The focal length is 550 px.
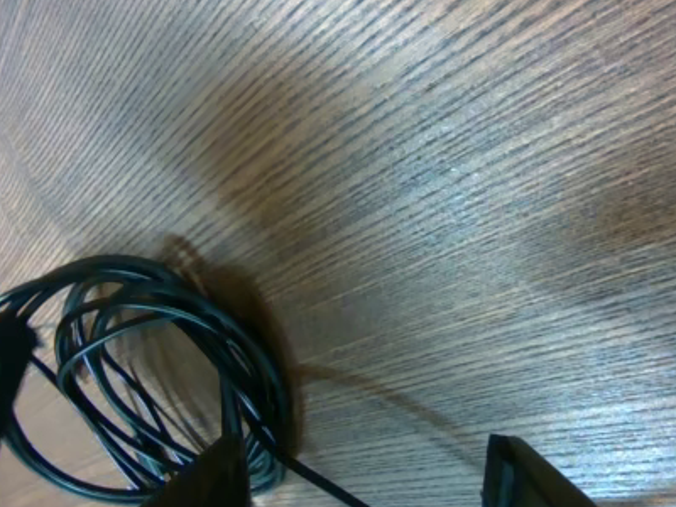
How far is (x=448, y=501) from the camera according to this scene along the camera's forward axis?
6.46 inches

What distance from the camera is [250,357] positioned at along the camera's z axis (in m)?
0.18

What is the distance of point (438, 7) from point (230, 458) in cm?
9.5

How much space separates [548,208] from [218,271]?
114mm

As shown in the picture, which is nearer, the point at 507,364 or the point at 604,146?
the point at 604,146

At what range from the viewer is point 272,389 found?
18.4 centimetres

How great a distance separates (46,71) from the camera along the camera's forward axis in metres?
0.21

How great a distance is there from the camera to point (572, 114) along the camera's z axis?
0.10 meters

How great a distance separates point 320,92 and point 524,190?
5.6cm

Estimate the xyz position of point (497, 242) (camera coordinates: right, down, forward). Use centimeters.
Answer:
(3.7, -0.2, 12.4)

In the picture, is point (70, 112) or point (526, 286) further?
point (70, 112)

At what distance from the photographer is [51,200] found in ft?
0.79

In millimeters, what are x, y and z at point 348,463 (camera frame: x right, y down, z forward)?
(4, 72, 186)

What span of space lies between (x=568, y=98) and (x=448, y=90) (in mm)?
26

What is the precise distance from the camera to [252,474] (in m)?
0.21

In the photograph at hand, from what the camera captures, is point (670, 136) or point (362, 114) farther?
point (362, 114)

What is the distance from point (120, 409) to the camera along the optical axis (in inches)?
9.57
